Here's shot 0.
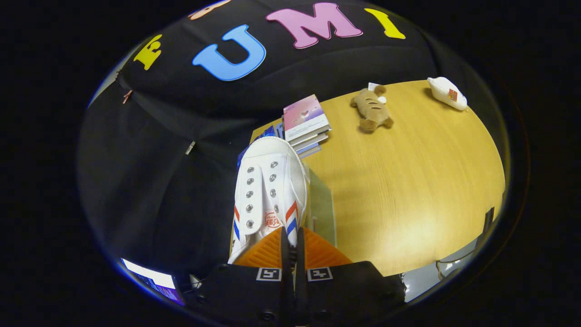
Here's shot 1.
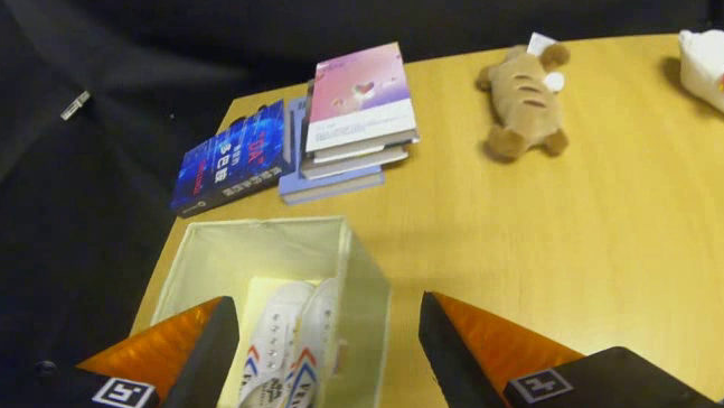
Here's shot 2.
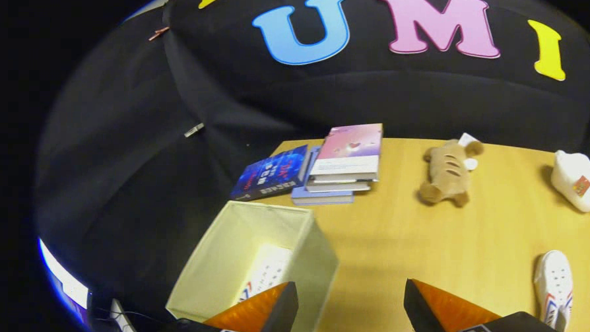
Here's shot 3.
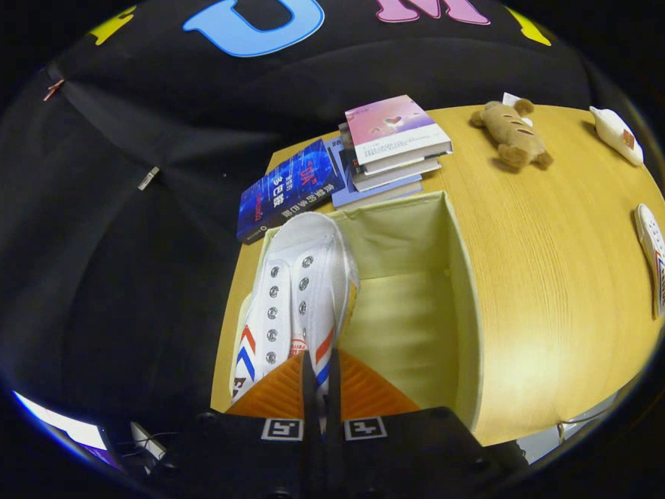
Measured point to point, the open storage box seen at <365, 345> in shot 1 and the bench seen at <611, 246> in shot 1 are 12.5 inches apart.
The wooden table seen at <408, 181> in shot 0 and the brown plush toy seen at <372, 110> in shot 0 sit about 11.2 inches from each other.
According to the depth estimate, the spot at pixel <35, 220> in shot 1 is 24.8 inches from the camera.
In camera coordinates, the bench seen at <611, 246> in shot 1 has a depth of 14.9 inches.
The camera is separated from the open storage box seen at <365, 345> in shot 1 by 13.3 inches.
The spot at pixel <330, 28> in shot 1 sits 26.9 inches from the camera.
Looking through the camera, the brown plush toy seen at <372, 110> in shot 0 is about 16.4 inches away.
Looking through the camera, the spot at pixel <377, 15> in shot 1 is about 25.6 inches away.
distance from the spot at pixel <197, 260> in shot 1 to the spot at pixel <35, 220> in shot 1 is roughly 24.9 inches
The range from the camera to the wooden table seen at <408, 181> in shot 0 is 12.4 inches.
